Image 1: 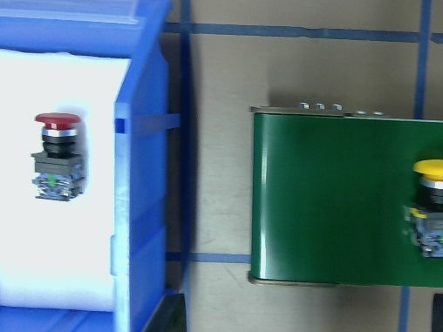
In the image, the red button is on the left.
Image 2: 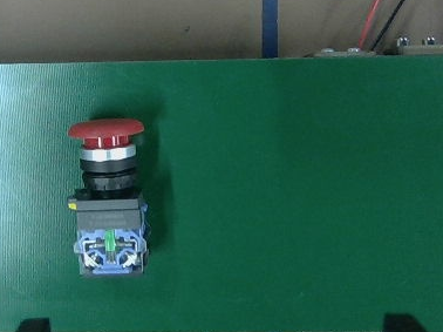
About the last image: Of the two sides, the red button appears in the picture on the left.
